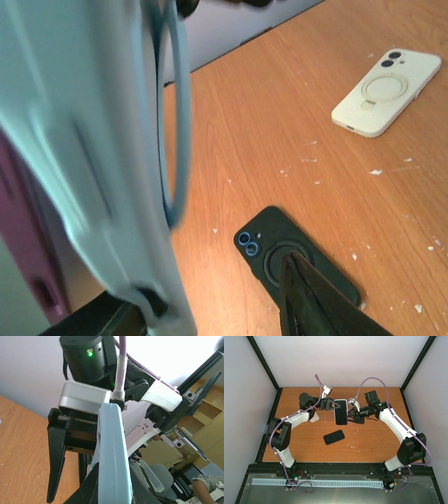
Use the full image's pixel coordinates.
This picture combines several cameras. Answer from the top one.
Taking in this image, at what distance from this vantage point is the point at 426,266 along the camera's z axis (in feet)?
0.868

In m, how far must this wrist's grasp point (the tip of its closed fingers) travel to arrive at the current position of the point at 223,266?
0.279

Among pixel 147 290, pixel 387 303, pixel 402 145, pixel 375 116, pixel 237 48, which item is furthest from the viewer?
pixel 237 48

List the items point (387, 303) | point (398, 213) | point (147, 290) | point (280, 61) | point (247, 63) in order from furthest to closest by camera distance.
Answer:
point (247, 63), point (280, 61), point (398, 213), point (387, 303), point (147, 290)

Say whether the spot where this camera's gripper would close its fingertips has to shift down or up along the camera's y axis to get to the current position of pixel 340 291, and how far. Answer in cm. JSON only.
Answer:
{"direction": "down", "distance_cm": 9.4}

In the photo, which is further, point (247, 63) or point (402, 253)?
point (247, 63)

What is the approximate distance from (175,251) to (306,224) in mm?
193

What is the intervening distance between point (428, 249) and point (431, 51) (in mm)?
295

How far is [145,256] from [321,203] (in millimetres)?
322

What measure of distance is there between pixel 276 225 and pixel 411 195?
0.510 feet

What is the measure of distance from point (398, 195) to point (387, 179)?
0.023 metres

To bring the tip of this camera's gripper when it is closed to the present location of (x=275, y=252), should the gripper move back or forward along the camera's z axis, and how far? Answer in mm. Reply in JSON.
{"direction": "forward", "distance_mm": 230}

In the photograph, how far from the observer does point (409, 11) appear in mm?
453

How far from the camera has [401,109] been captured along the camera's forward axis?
1.171 ft

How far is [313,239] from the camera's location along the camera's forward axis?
1.072 feet

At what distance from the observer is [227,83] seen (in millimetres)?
571

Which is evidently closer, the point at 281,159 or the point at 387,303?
the point at 387,303

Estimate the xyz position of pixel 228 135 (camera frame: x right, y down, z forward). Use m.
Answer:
(0.008, -0.055, 0.487)

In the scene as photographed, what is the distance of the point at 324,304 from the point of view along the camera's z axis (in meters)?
0.062

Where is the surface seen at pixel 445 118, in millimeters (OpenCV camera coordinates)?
(272, -59, 333)

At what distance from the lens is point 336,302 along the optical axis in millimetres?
64

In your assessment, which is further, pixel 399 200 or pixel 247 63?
pixel 247 63

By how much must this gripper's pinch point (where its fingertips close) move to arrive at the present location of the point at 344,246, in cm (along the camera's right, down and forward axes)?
(13.5, 5.7, 21.1)

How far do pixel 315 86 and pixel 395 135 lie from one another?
0.517 feet

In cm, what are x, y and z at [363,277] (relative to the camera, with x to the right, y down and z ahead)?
(14.6, 11.5, 28.3)

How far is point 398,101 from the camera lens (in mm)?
360

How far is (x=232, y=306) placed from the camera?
1.065 feet
